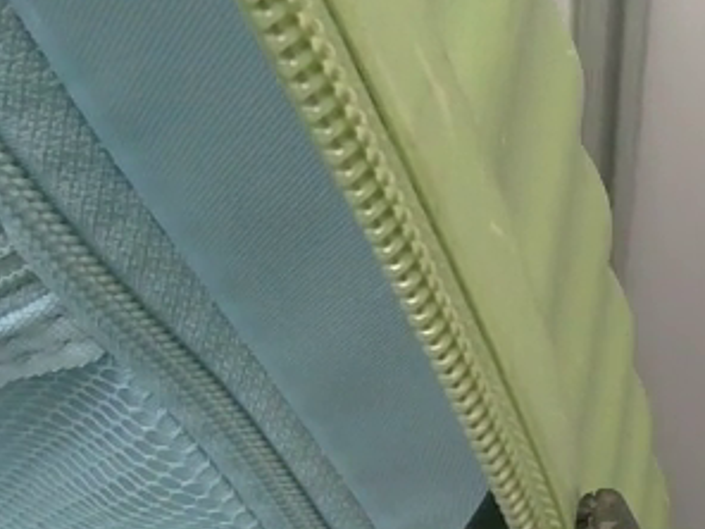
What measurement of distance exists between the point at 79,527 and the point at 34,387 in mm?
29

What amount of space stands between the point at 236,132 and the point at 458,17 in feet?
0.13

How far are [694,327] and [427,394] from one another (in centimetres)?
32.1

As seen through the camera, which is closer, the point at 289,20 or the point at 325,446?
the point at 289,20

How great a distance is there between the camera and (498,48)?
0.12 m

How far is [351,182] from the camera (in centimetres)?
9.1

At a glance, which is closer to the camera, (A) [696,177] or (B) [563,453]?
(B) [563,453]

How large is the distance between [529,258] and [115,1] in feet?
0.19

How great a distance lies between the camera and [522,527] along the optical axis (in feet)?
0.35

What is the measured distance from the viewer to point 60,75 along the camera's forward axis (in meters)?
0.14

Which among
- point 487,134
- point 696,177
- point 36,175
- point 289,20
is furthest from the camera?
point 696,177

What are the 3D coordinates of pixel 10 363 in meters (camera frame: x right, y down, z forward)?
(-0.050, 0.015, 0.167)

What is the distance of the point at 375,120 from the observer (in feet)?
0.30

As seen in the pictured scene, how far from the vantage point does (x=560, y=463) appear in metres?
0.11

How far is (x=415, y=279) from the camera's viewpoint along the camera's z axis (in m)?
0.10

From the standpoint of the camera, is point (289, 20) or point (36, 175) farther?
point (36, 175)

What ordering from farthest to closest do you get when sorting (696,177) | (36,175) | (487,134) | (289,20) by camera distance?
(696,177) > (36,175) > (487,134) > (289,20)

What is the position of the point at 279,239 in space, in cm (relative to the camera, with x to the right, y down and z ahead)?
(-0.9, -0.3, 14.5)

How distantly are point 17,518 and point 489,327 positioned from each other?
116 mm

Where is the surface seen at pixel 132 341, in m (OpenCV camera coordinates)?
(-0.029, 0.011, 0.150)

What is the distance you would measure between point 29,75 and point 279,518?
0.241 feet

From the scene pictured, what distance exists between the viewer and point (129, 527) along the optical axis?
17.8 centimetres

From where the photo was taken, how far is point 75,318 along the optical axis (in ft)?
0.50
